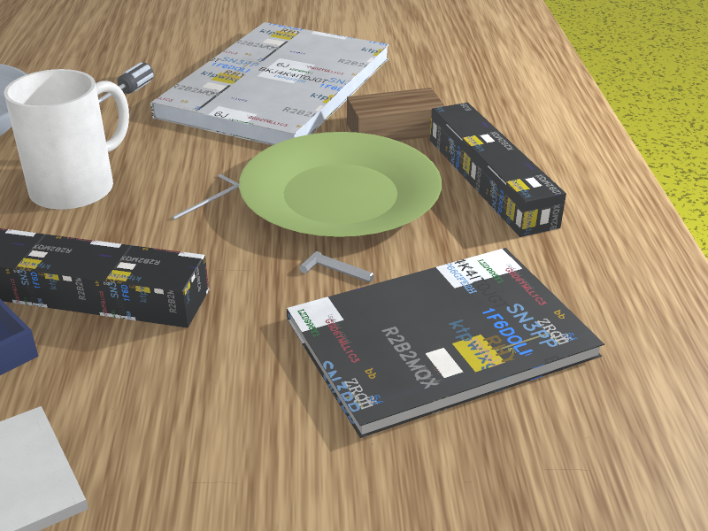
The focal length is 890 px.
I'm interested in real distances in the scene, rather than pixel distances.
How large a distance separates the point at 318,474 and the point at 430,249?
0.259 meters

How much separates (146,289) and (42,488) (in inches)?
6.67

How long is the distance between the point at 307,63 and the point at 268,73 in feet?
0.168

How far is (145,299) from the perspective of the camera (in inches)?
25.93

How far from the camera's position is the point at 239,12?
1.190 metres

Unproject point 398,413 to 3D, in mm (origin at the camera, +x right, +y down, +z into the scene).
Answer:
(29, 97, 585)

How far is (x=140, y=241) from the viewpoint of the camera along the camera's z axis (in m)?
0.759

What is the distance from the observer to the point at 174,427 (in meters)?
0.586

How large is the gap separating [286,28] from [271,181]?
349mm

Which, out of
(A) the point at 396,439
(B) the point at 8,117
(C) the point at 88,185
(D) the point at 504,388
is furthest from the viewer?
(B) the point at 8,117

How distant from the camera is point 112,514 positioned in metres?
0.530

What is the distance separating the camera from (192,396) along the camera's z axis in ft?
2.000

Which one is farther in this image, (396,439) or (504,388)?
(504,388)

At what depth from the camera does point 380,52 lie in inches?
41.14

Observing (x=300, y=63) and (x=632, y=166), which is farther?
(x=300, y=63)

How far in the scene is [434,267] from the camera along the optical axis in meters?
0.710

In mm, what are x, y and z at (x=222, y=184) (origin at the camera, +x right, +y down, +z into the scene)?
(-123, -76, 835)
